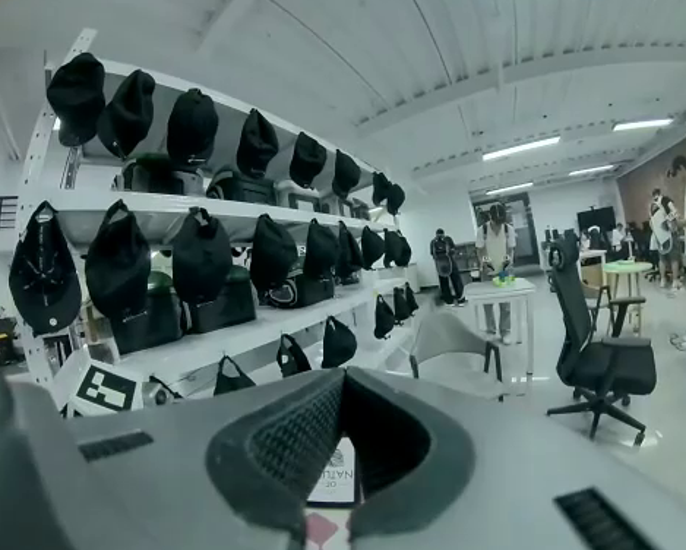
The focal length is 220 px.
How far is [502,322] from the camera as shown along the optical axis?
2330 millimetres

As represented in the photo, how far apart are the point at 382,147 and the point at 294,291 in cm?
291.8

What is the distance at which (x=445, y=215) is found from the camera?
450.9 cm

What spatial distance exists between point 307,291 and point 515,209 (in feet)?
19.395

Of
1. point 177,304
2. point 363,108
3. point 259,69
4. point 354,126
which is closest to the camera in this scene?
point 177,304

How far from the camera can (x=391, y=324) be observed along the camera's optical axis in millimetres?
1262

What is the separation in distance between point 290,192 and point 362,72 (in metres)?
1.561

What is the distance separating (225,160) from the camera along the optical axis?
0.970 metres

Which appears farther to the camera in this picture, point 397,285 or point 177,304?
point 397,285

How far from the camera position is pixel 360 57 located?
1365mm

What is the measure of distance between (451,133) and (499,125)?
75.3 cm

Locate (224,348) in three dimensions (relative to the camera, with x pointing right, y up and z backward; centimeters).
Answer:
(-33.6, -21.4, -57.4)

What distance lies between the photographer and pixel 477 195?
450.6 centimetres

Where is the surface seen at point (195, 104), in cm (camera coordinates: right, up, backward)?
(-40.7, 46.0, -43.7)

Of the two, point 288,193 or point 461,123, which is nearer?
point 288,193

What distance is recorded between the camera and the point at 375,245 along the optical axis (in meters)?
1.207

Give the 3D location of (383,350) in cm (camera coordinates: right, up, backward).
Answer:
(26.3, -48.9, -138.2)

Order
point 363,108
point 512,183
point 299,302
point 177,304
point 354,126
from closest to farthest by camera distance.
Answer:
1. point 177,304
2. point 299,302
3. point 363,108
4. point 354,126
5. point 512,183

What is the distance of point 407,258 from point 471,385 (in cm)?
96.0

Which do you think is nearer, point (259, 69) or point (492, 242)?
point (259, 69)

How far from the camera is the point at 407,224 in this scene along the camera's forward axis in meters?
4.924

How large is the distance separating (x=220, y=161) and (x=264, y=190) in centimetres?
34.2

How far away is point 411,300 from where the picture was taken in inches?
64.76
